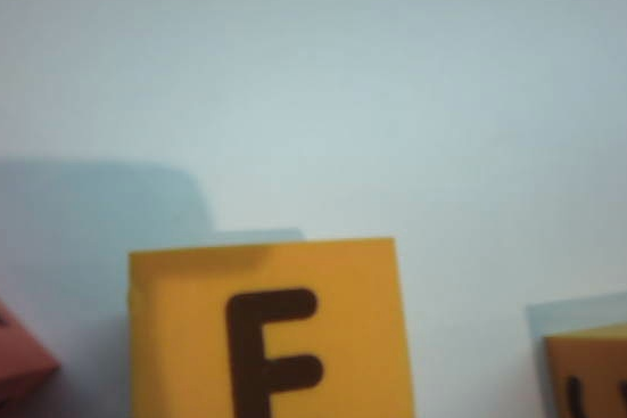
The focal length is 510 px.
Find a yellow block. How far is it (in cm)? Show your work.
Position in the image: (272, 388)
Endpoints: (132, 377), (408, 369)
Apparent span = sqrt((408 - 132)**2 + (377 - 369)**2) = 276 px
Actual span ~ 4.8 cm
Distance = focal length * actual span / apparent span = 510 * 4.8 / 276 = 8.9 cm
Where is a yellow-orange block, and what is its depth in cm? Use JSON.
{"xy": [616, 374], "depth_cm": 14.0}
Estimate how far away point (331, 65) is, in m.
0.17
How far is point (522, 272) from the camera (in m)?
0.17
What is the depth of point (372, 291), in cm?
9.8
